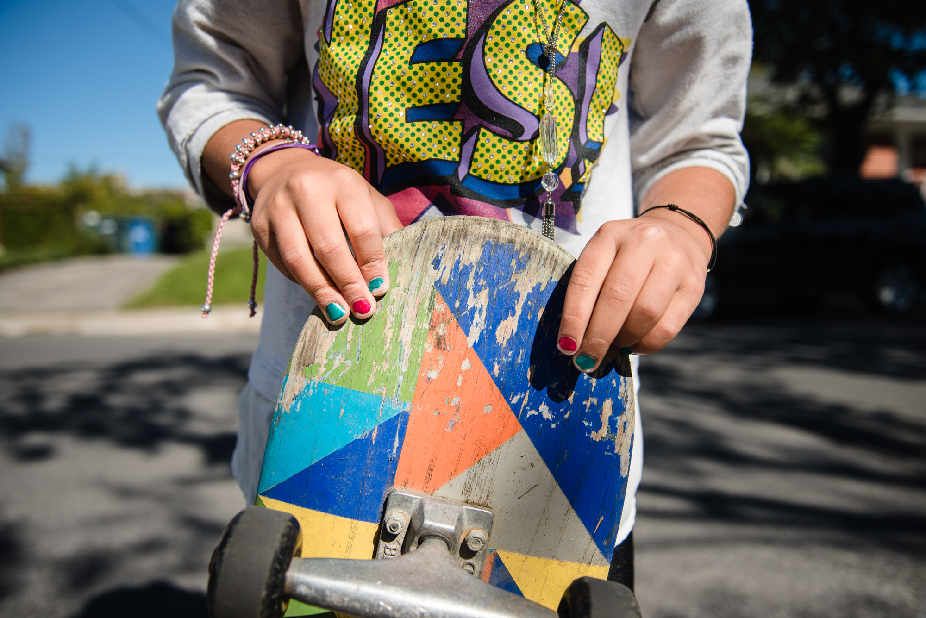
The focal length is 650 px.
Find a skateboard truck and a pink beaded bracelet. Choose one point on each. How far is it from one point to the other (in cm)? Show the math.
Skateboard truck: at (435, 525), depth ≈ 34.1 cm
Pink beaded bracelet: at (244, 198), depth ≈ 37.1 cm
Gap in the image plane ≈ 20.7 cm
Depth gap = 37.1 − 34.1 = 3.0 cm
Distance = √(gap in the image plane² + depth gap²) = √(20.7² + 3.0²) = 20.9 cm
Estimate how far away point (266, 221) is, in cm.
33.9
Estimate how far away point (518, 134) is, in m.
0.370
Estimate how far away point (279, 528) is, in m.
0.305
